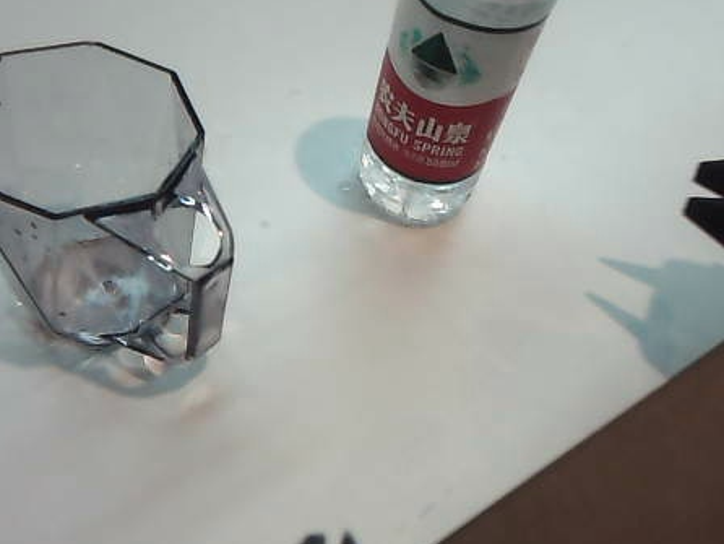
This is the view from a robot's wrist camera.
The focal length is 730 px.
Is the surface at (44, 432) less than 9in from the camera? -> No
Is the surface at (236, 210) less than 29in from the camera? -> Yes
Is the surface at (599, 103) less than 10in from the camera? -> No
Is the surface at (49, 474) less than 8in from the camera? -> No
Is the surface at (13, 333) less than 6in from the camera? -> No
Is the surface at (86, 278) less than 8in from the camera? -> No
